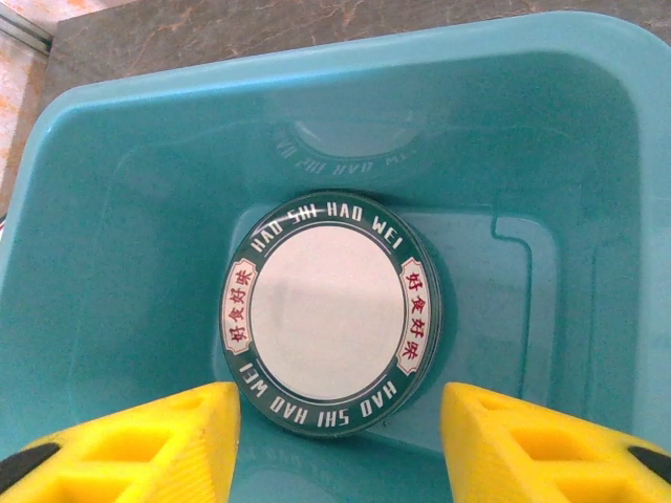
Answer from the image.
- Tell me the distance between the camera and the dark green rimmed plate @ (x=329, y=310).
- 32.0 cm
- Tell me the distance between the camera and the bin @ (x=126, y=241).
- 30.3 cm
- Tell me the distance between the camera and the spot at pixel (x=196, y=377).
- 36.5 cm
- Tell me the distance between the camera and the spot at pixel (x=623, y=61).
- 12.0 cm
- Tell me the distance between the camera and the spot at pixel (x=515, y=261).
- 29.1 cm
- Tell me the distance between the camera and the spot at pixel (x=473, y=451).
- 7.3 cm
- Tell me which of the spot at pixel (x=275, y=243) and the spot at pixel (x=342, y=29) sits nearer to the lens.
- the spot at pixel (x=275, y=243)
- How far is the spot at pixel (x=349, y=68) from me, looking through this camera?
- 16.1 cm
